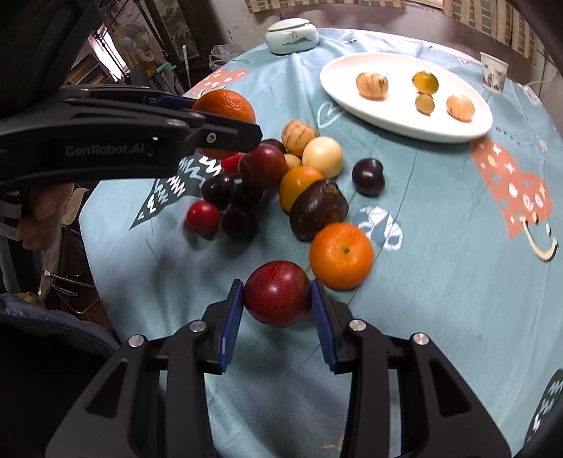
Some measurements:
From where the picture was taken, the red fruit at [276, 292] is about 10.1 centimeters away.
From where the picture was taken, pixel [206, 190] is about 20.7 centimeters away.
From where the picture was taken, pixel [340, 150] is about 17.8 centimeters away.
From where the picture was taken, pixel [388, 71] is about 25.9 centimeters away.
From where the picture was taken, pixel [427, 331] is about 11.5 centimeters away.
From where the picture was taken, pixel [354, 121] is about 21.8 centimeters away.
